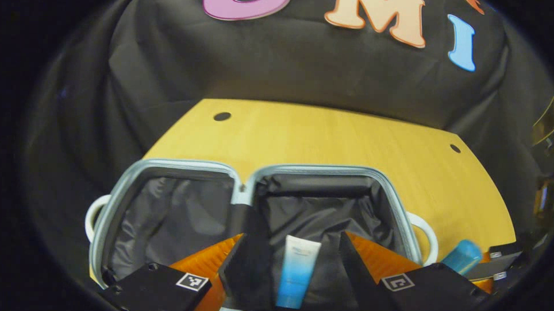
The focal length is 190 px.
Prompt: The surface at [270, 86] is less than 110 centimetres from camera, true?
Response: yes

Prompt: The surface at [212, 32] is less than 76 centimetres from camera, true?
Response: yes

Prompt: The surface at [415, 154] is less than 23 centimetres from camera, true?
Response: no

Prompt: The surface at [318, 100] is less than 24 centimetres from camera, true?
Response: no

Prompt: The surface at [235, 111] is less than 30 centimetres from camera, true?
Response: no

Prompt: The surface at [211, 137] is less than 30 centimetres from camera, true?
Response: no

